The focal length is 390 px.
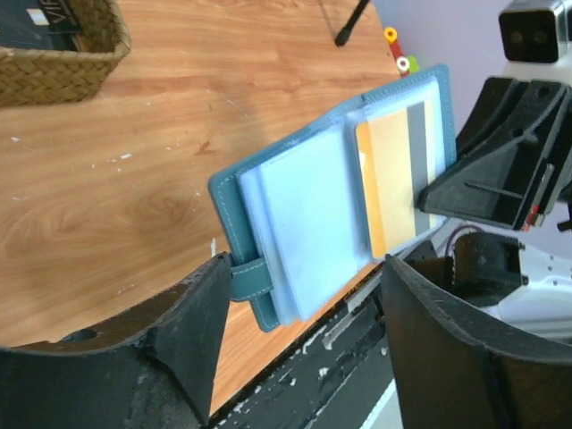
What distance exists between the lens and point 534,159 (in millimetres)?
244

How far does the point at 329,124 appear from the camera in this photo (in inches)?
7.34

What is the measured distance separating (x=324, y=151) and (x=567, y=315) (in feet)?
2.323

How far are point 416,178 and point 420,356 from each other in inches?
5.82

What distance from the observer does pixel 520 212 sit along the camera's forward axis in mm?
252

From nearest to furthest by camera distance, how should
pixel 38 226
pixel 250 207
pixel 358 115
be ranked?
pixel 250 207 → pixel 358 115 → pixel 38 226

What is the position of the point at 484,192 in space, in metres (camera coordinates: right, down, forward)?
(0.134, -0.015, 0.251)

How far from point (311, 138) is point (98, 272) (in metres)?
0.184

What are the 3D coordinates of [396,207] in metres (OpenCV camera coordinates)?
(0.065, -0.004, 0.225)

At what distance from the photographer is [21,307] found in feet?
0.784

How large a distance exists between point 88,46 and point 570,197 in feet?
1.283

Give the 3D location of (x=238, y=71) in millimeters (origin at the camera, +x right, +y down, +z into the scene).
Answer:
(-50, -153, 417)

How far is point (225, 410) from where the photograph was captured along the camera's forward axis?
0.313 meters

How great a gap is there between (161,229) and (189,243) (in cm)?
2.7

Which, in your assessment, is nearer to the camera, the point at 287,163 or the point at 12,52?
the point at 287,163

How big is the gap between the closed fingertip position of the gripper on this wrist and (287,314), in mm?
60

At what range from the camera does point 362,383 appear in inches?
16.83

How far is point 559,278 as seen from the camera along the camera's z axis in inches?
17.15

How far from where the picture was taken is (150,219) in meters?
0.309

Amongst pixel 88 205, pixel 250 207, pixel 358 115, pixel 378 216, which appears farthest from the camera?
pixel 88 205

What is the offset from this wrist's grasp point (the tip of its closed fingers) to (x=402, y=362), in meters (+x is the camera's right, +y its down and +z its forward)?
(0.027, 0.026, -0.035)

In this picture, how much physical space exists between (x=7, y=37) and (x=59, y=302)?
0.171m

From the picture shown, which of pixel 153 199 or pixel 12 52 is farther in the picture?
pixel 153 199

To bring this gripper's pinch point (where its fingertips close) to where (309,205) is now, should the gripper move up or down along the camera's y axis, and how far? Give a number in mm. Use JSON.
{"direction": "up", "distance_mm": 23}

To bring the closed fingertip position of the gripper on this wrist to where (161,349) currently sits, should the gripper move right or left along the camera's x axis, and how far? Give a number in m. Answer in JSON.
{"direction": "left", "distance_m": 0.033}

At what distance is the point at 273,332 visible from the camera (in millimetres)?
363

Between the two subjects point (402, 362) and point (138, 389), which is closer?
point (138, 389)
